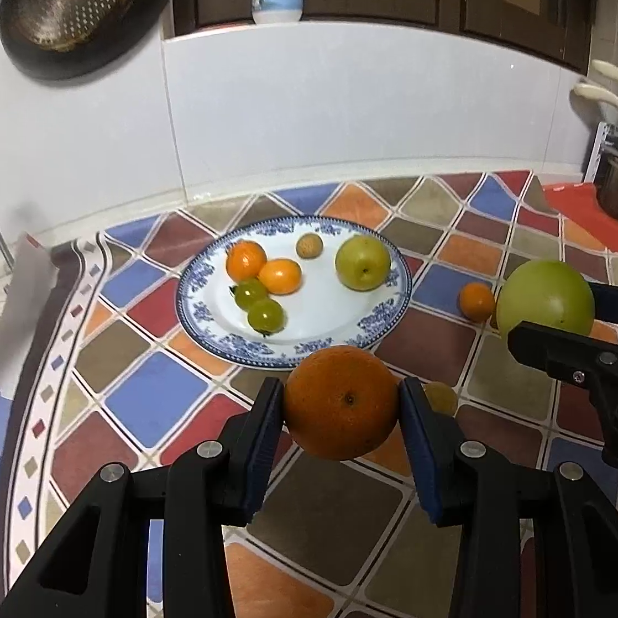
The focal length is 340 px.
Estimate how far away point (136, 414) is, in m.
0.207
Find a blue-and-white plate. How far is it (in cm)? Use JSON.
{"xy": [212, 322], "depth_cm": 26.9}
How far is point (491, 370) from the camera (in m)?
0.242
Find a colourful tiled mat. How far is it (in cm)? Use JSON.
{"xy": [151, 394], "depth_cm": 22.2}
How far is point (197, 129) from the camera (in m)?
0.329
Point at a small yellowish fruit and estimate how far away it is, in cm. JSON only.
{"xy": [440, 397], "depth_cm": 20.0}
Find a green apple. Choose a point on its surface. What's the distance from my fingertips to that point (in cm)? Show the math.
Where the fingertips would meet: pixel (339, 387), depth ≈ 13.1 cm
Green apple: pixel (362, 262), depth ≈ 28.4 cm
Forward = object depth - fingertip depth = 28.4 - 13.1 = 15.3 cm
Right of the fingertips ≈ 1.9 cm
Down from the fingertips ≈ -6.5 cm
Total distance = sqrt(forward^2 + right^2 + down^2) = sqrt(15.3^2 + 1.9^2 + (-6.5)^2) = 16.7 cm
